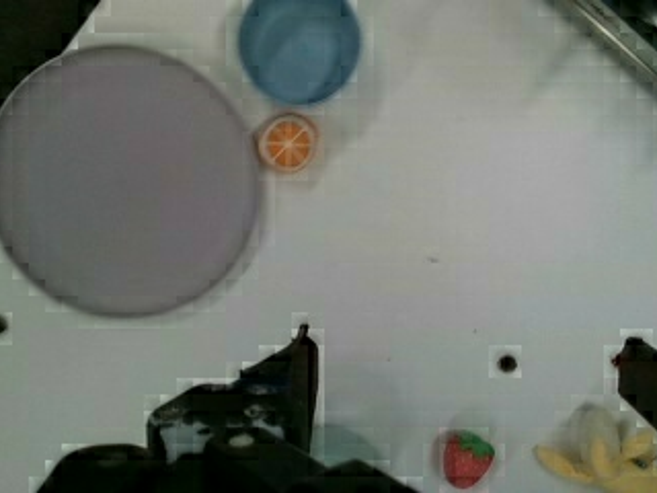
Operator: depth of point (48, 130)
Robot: around 51.6 centimeters
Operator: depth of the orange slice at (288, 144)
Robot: around 53.9 centimeters
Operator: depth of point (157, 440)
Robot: around 10.9 centimeters
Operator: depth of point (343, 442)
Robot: around 57.2 centimeters
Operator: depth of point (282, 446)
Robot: around 10.1 centimeters
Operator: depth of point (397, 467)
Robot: around 57.0 centimeters
